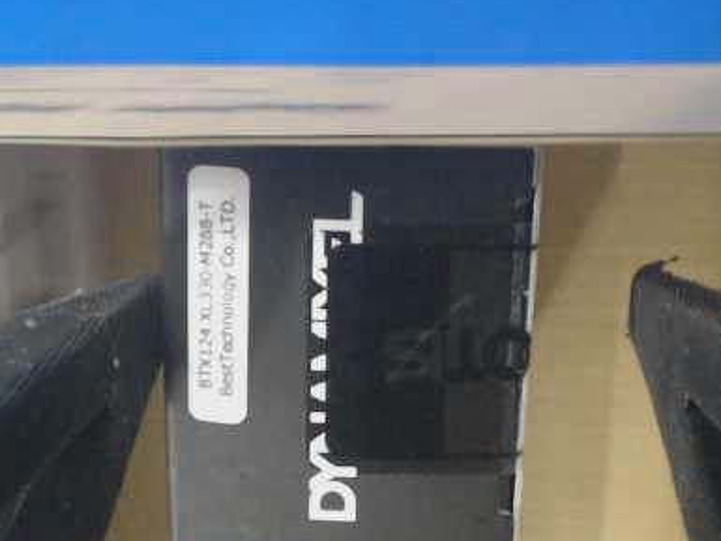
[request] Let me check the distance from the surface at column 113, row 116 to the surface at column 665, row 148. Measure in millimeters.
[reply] 105 millimeters
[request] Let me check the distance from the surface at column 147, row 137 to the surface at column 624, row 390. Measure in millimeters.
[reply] 109 millimeters
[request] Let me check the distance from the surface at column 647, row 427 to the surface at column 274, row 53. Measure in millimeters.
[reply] 98 millimeters
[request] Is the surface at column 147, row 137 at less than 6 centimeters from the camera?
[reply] No
